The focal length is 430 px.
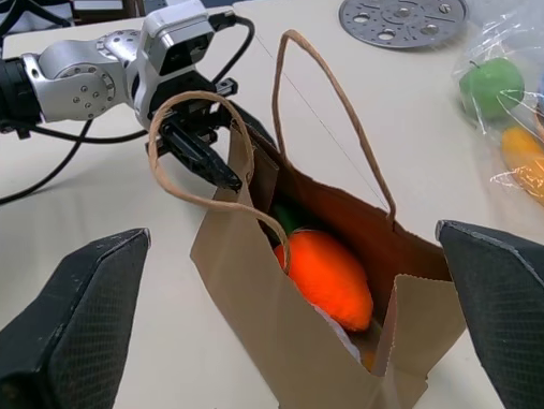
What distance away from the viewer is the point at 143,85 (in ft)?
1.029

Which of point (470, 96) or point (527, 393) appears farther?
point (470, 96)

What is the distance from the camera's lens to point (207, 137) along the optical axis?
0.357m

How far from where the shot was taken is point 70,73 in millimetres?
319

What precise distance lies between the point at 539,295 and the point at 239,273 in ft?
0.828

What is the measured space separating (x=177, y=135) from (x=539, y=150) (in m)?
0.383

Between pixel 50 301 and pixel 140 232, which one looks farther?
pixel 140 232

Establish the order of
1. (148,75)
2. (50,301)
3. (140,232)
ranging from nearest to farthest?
(50,301) < (140,232) < (148,75)

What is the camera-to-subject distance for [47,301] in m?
0.065

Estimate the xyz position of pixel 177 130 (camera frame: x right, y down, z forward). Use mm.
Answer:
(-73, -57, 323)

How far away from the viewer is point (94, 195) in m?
0.423

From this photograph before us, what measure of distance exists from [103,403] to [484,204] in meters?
0.457

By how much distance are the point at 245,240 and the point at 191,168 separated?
78 millimetres

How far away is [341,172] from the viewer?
0.468 meters

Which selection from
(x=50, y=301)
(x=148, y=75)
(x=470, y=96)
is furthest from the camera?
(x=470, y=96)

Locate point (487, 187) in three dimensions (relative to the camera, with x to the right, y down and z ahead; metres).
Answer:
(0.235, -0.019, 0.469)

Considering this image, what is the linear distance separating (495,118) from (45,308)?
561 mm

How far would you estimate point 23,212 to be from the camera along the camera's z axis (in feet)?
1.329

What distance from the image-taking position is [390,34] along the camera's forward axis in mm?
675

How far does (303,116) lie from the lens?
0.527 m

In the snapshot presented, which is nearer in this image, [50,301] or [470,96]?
[50,301]

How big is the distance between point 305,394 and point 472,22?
2.275 feet

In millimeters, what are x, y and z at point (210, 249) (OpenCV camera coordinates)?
(-50, 37, 343)
